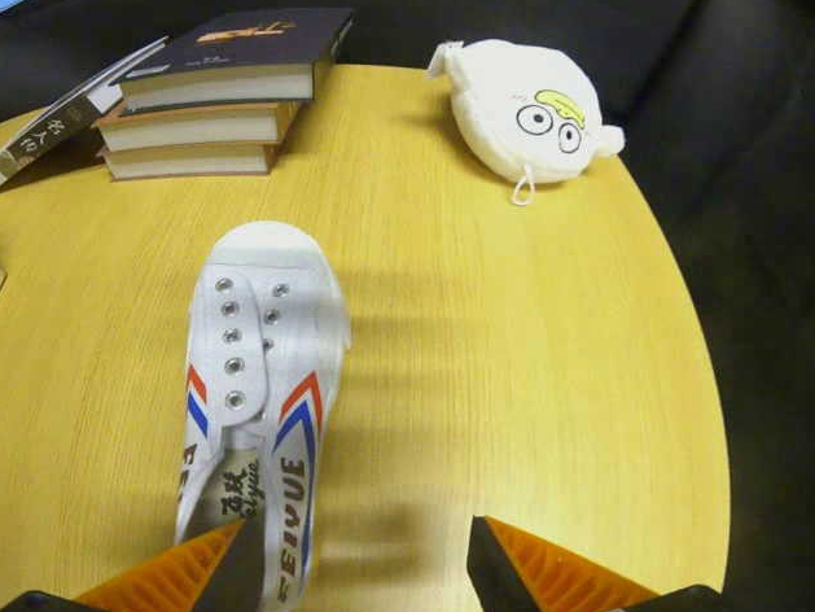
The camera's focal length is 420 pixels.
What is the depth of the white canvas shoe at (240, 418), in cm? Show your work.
Actual span ≈ 6.9 cm
Edge pixels: (185, 409), (322, 433)
Span in the image = sqrt((322 - 185)^2 + (433 - 409)^2) = 139 px
Distance = focal length * actual span / span in the image = 420 * 6.9 / 139 = 20.8 cm
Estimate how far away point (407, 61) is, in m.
0.53
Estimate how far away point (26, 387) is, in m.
0.24
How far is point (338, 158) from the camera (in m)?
0.35
